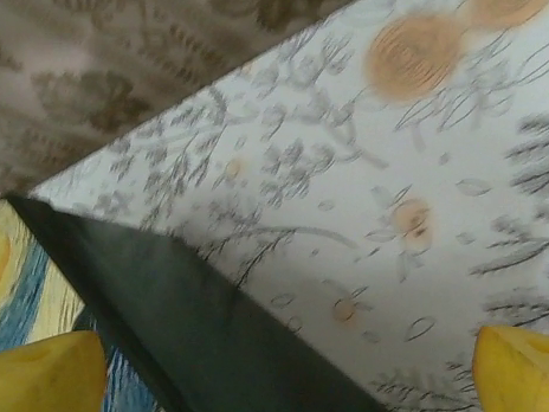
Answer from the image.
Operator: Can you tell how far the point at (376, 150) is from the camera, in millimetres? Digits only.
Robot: 183
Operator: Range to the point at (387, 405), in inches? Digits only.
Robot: 6.3
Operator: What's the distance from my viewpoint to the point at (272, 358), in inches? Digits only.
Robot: 6.1
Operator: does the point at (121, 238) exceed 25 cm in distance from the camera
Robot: no
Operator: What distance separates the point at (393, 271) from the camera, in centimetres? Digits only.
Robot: 16.8
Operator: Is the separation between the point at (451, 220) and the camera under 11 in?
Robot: yes
